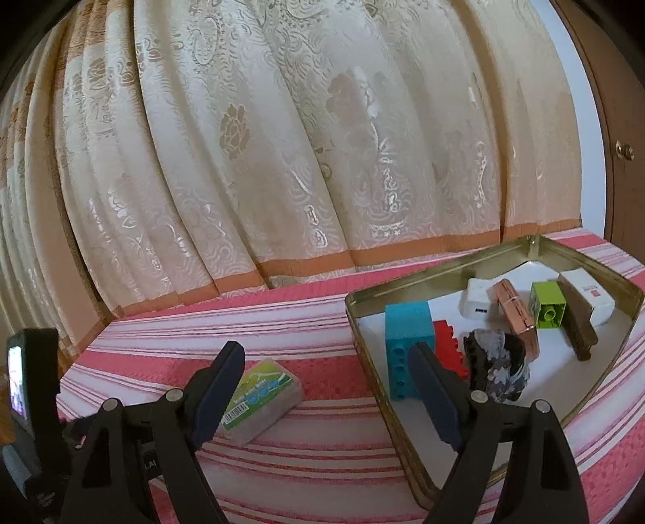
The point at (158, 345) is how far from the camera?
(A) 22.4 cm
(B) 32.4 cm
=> B
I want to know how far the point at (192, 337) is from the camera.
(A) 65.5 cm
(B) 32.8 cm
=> B
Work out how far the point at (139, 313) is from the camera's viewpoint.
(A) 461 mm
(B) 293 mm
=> A
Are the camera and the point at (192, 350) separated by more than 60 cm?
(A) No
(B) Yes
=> A
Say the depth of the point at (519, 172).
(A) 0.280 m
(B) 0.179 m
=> A
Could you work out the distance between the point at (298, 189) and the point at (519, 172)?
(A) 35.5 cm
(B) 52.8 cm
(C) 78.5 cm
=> A
